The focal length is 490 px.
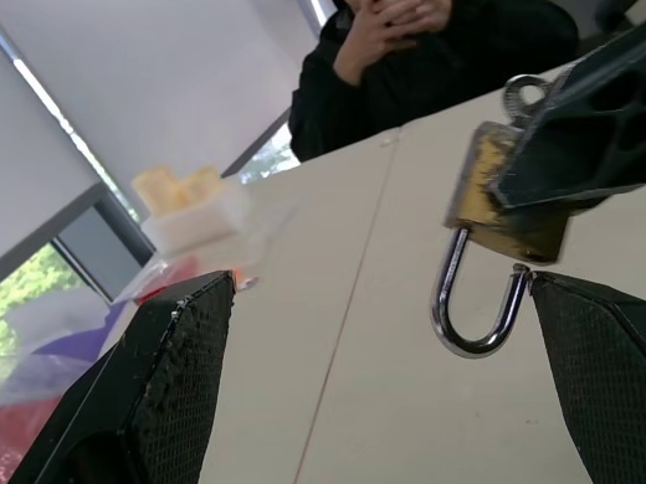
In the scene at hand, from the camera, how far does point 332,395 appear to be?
1.023 feet

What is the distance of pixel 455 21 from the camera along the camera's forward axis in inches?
33.10

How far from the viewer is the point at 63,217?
0.838 m

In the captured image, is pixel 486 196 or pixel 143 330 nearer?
pixel 143 330

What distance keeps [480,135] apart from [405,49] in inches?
31.93

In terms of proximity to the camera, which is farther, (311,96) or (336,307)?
(311,96)

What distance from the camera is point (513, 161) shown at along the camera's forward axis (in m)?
0.094

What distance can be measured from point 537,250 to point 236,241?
1.752 feet

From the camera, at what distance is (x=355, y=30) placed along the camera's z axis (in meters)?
0.825

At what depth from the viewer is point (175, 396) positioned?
2.73 inches

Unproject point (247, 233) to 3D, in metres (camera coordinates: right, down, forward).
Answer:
(-0.093, -0.010, 0.613)

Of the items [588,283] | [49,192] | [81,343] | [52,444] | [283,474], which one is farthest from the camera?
[49,192]

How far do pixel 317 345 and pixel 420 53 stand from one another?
0.708m

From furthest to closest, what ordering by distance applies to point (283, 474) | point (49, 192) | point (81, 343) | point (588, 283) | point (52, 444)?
point (49, 192) > point (81, 343) > point (283, 474) > point (588, 283) > point (52, 444)

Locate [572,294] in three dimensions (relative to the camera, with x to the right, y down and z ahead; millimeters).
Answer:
(44, 9, 84)

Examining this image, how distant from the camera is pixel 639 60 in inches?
3.50

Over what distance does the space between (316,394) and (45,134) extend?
0.781m

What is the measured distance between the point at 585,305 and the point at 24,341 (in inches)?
16.90

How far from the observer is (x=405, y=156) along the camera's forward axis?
1.916ft

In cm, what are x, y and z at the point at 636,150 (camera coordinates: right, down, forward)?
(6.0, -1.7, 9.1)

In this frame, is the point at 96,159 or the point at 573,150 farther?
the point at 96,159

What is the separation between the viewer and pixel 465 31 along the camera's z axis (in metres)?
0.849

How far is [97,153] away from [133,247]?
0.192 meters
